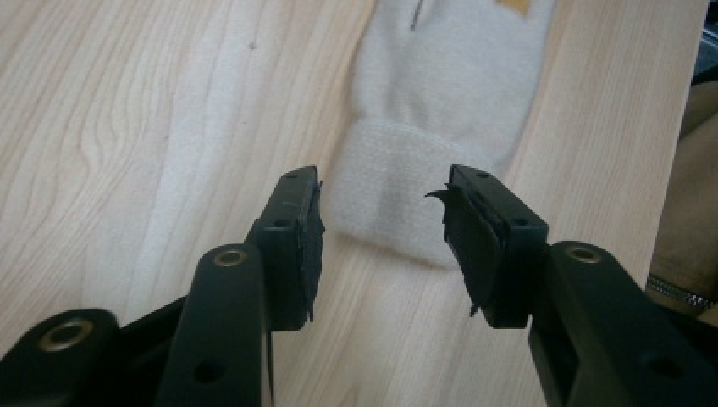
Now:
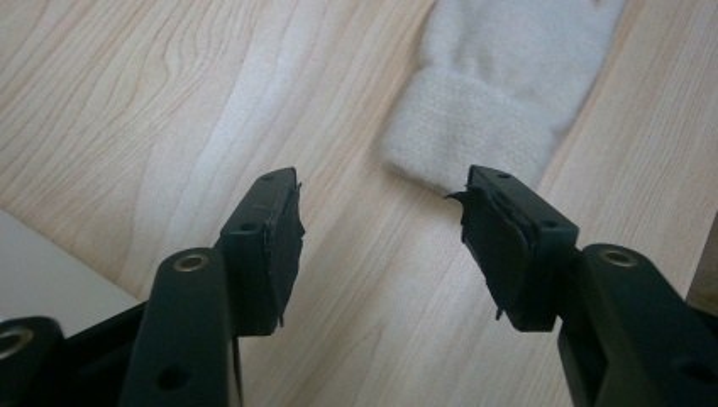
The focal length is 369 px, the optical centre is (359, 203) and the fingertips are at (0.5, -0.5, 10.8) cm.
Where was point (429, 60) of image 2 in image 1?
[361, 111]
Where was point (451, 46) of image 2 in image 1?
[382, 90]
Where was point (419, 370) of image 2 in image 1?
out of view
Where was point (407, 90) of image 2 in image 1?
[343, 147]
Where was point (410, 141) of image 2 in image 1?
[354, 205]
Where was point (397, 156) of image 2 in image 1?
[343, 224]
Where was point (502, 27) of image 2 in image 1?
[431, 68]
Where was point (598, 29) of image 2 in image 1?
[530, 45]
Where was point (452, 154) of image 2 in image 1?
[397, 214]
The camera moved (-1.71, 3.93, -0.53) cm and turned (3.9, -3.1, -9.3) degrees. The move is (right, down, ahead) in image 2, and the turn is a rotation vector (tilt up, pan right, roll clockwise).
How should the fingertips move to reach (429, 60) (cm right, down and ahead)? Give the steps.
Same point in image 1: (361, 111)
Lens distortion: small
With the camera's turn undone = (361, 111) rotated by (-3.9, 3.1, 9.3) degrees = (393, 140)
Disparity in y = 140 - 60 = 80 px
Pixels from centre = 140 - 203 = -63 px
Depth = (focal length · move down - pixels from centre · move ahead) / disparity = (369 · 3.93 - (-63) · (-0.53)) / 80 = (1450.17 - 33.39) / 80 = 1416.78 / 80 = 17.7 cm
Right of the camera = (x - centre x) · depth / focal length = (429 - 359) · 17.7 / 369 = 3.4 cm
Down from the camera = (y - centre y) · depth / focal length = (60 - 203) · 17.7 / 369 = -6.9 cm
From the fingertips = (right, down, depth) - fingertips = (3.4, -6.9, 17.7) - (0.5, -0.5, 10.8) = (2.9, -6.4, 6.9) cm
Between the fingers? no
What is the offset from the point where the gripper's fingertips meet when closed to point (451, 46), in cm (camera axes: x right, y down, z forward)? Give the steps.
Same point in image 1: (382, 90)
Lens distortion: small
With the camera's turn undone = (382, 90) rotated by (-3.9, 3.1, 9.3) degrees = (417, 123)
Disparity in y = 123 - 46 = 77 px
Pixels from centre = 123 - 203 = -80 px
Depth = (focal length · move down - pixels from centre · move ahead) / disparity = (369 · 3.93 - (-80) · (-0.53)) / 77 = (1450.17 - 42.4) / 77 = 1407.77 / 77 = 18.3 cm
Right of the camera = (x - centre x) · depth / focal length = (451 - 359) · 18.3 / 369 = 4.6 cm
Down from the camera = (y - centre y) · depth / focal length = (46 - 203) · 18.3 / 369 = -7.8 cm
From the fingertips = (right, down, depth) - fingertips = (4.6, -7.8, 18.3) - (0.5, -0.5, 10.8) = (4.1, -7.3, 7.5) cm
Between the fingers? no
